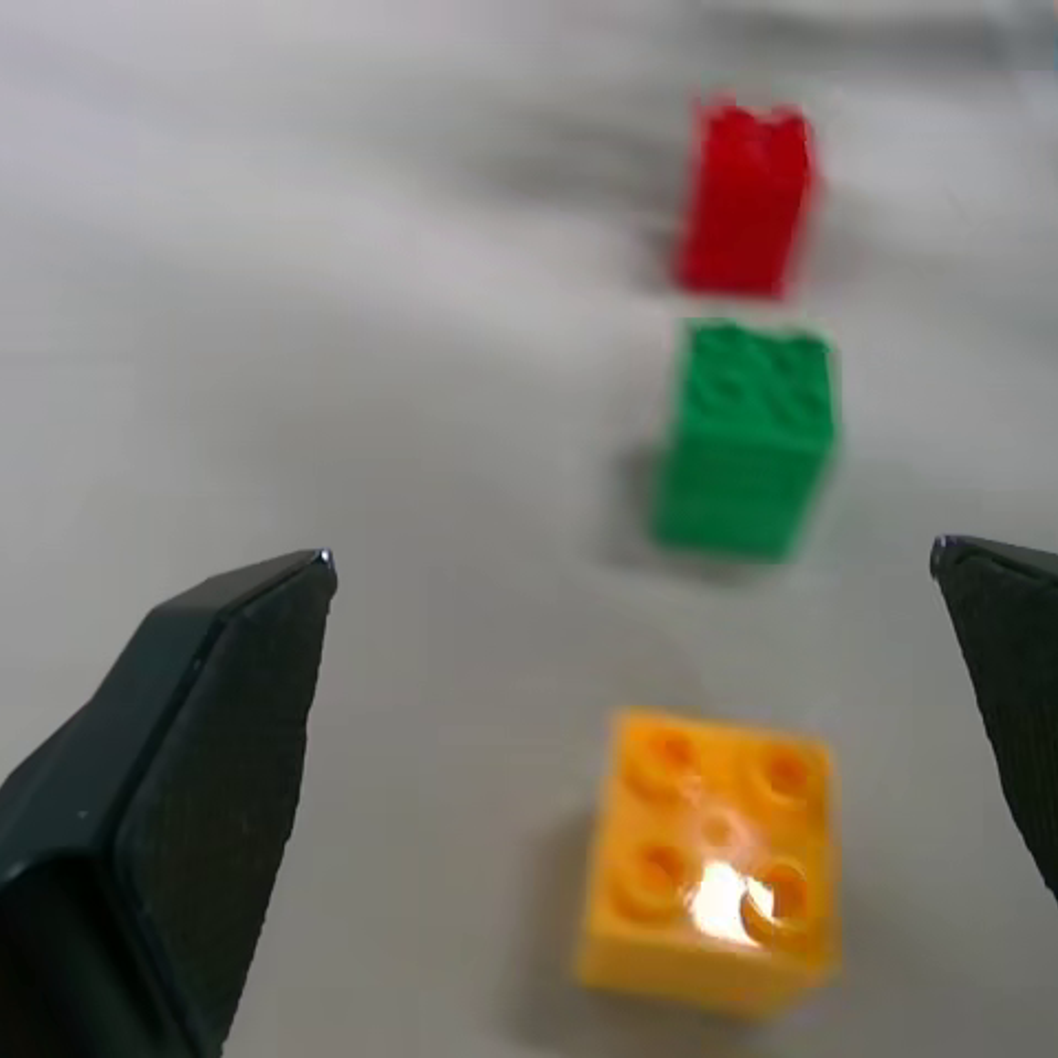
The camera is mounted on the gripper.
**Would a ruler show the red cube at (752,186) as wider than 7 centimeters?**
no

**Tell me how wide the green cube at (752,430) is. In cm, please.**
3 centimeters

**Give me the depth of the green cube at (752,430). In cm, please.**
16 centimeters

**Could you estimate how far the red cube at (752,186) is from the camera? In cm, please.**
21 centimeters

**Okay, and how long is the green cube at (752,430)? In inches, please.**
2 inches

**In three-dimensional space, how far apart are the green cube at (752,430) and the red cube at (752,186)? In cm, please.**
8 centimeters

